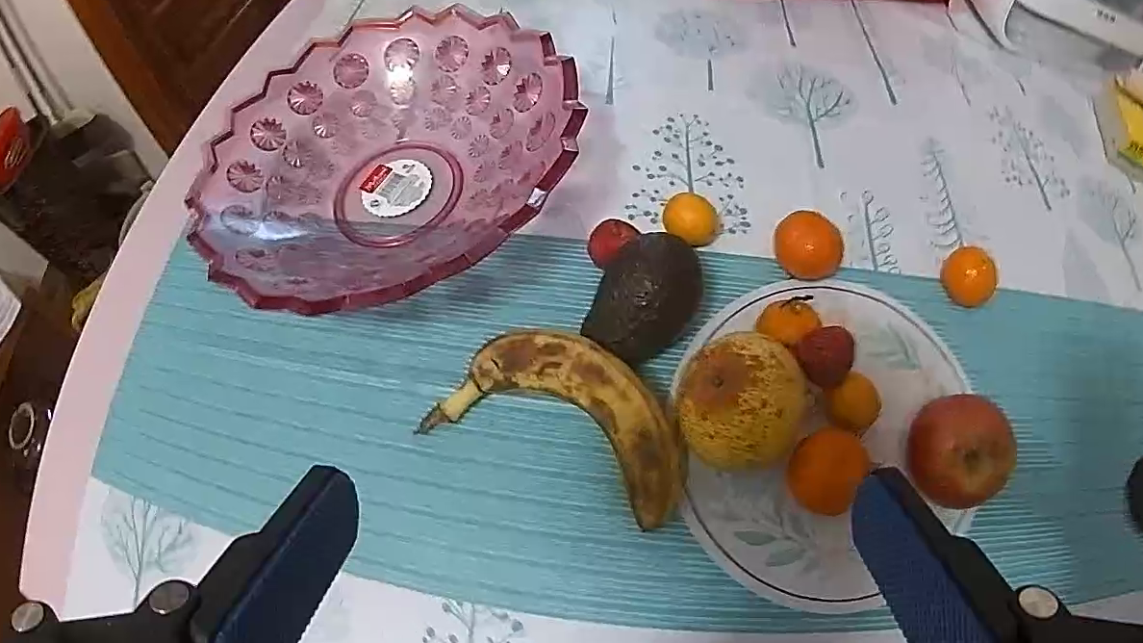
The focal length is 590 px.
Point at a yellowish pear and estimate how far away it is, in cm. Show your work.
Pixel: (739, 399)
Edge pixels: (724, 337), (765, 468)
Apparent size = sqrt((765 - 724)**2 + (468 - 337)**2) = 137 px
Physical size ~ 6.8 cm
Depth = focal length * physical size / apparent size = 590 * 6.8 / 137 = 29.3 cm
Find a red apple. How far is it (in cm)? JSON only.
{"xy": [960, 450], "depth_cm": 26.1}
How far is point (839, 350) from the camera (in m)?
0.292
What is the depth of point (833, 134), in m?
0.437
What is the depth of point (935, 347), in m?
0.345
